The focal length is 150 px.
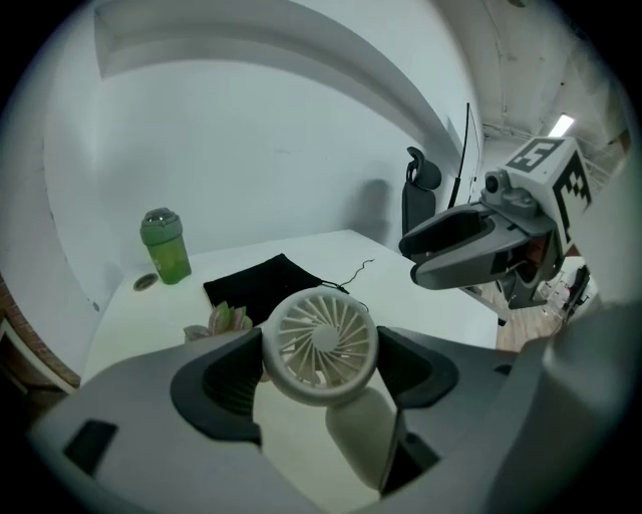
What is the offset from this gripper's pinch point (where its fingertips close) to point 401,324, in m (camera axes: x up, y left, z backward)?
(-0.070, -0.135, -0.125)

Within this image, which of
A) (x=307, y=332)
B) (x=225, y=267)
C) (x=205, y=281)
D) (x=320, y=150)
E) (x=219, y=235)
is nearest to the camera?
(x=307, y=332)

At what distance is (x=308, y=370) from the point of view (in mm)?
73

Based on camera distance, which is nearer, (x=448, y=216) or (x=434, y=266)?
(x=434, y=266)

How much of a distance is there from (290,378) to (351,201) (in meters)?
0.72

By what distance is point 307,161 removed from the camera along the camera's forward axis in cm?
49.0

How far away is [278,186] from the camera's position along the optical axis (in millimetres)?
476

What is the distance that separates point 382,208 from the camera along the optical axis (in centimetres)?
86.1

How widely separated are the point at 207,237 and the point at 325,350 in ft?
1.63

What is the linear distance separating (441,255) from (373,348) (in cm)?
8.7

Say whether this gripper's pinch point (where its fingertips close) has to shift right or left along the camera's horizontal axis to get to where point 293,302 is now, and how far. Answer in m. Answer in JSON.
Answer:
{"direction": "left", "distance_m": 0.026}

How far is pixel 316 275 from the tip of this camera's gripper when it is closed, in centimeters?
23.4

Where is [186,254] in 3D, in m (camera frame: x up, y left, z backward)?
(0.001, 0.306, -0.277)

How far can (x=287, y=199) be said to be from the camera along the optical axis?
0.52 metres

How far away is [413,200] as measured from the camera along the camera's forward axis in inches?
20.64

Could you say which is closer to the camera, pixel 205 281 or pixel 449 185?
pixel 205 281

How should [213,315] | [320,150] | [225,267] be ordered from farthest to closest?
[320,150]
[225,267]
[213,315]

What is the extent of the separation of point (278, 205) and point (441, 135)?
4.418 feet

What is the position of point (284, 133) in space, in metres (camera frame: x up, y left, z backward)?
(0.391, 0.117, -0.401)

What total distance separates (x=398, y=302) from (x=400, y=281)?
0.08 m

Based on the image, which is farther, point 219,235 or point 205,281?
point 219,235

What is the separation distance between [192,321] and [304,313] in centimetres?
23.0

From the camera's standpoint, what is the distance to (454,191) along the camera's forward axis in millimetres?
773

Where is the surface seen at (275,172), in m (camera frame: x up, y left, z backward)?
(0.271, 0.149, -0.448)

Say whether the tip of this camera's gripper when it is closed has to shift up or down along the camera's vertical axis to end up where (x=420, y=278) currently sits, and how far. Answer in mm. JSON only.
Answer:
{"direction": "up", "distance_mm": 34}

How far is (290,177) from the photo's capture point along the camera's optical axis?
48.4cm

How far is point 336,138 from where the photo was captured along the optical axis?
0.50 meters
